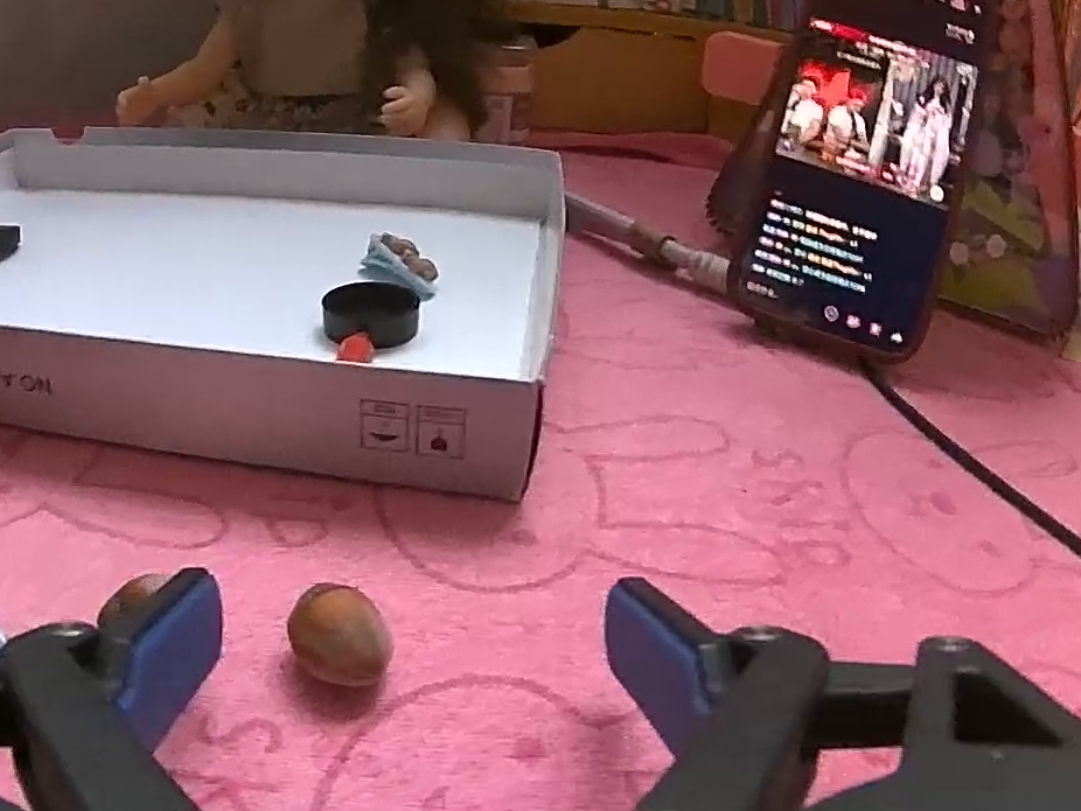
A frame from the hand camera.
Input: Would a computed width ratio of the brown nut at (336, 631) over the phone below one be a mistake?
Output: no
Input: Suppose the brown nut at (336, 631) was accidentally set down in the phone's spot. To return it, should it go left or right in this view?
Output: left
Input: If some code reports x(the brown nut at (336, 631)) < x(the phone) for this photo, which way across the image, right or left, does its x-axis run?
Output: right
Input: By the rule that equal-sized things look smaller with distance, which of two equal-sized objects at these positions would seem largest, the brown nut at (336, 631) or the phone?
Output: the brown nut
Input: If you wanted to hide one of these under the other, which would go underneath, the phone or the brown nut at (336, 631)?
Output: the brown nut
